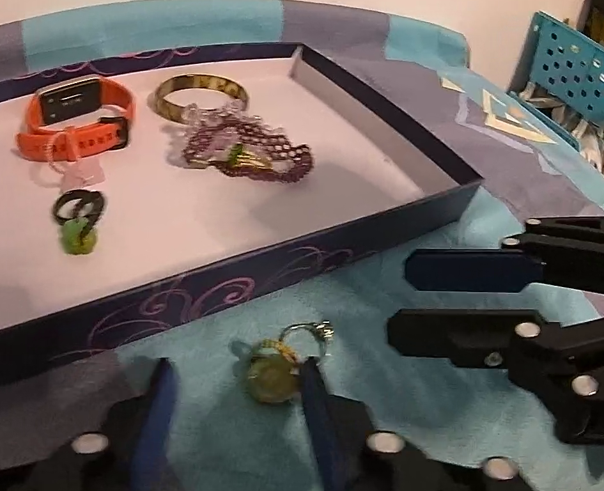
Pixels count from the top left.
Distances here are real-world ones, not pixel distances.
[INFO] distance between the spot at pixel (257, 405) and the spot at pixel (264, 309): 3.9 centimetres.
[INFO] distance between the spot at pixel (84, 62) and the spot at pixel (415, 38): 45.7 centimetres.
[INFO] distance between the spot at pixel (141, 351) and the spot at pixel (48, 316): 4.0 centimetres.
